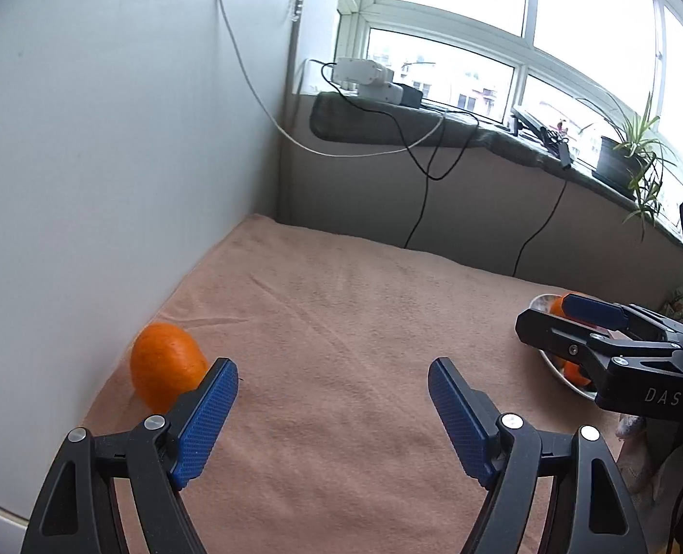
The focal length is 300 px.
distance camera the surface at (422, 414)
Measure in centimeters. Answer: 22.0 centimeters
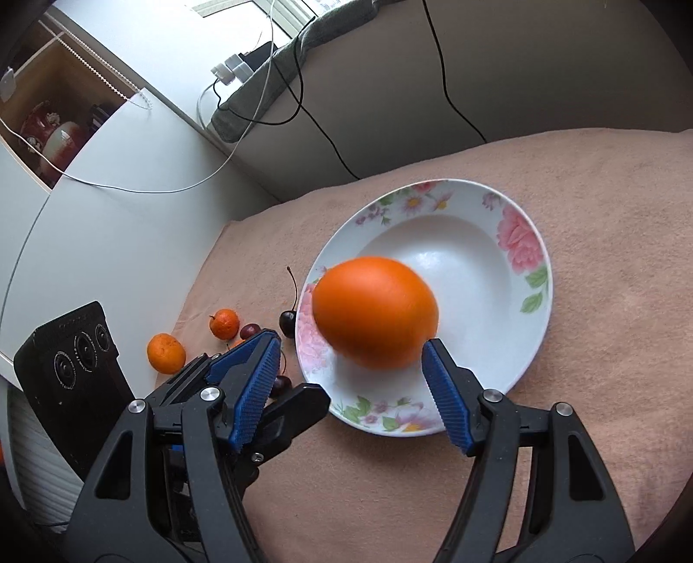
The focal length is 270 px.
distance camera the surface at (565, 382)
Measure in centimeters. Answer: 9.9 centimeters
